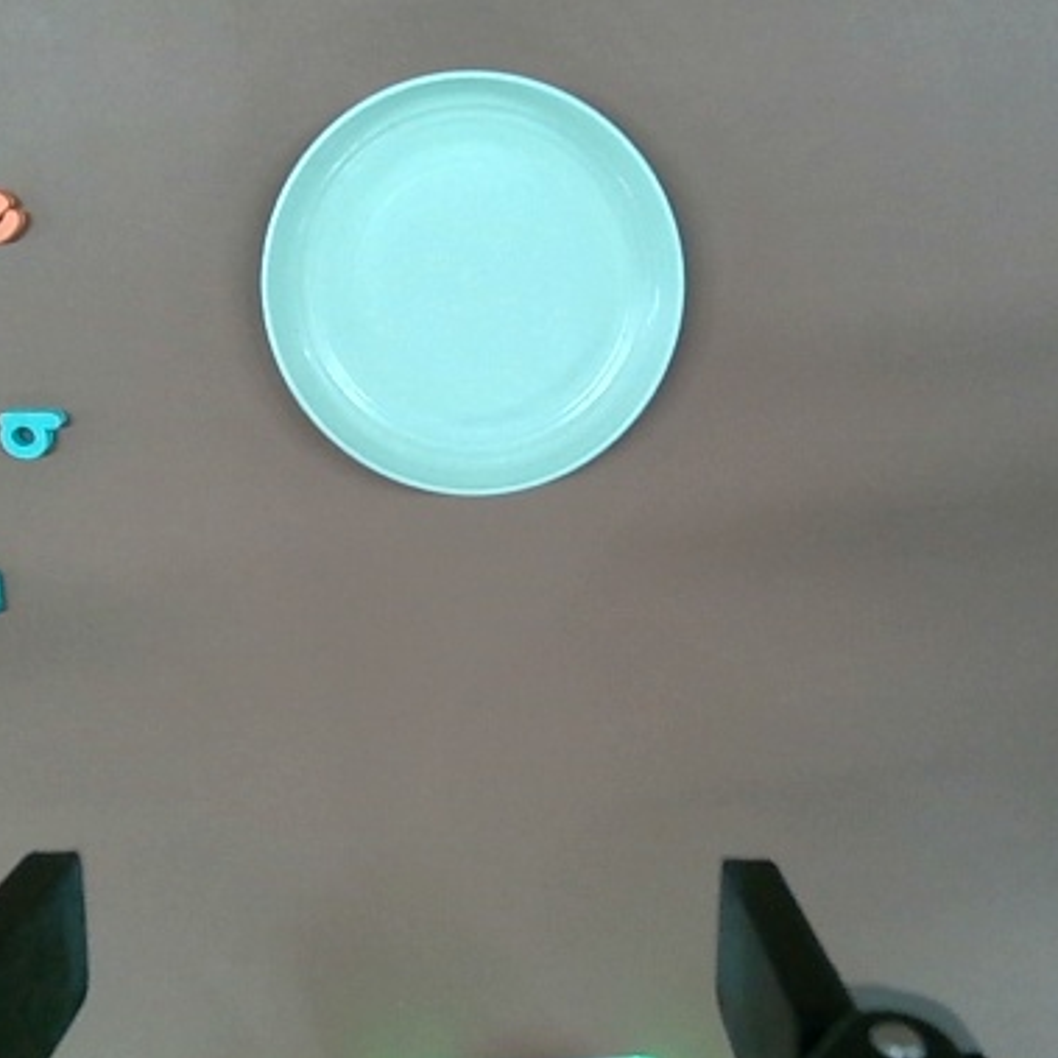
Q: narrower than 50 centimeters, the blue plate? (Y/N)
A: Y
Q: What depth would a depth sensor at the camera report for the blue plate? A rough figure will do.
A: 52 centimeters
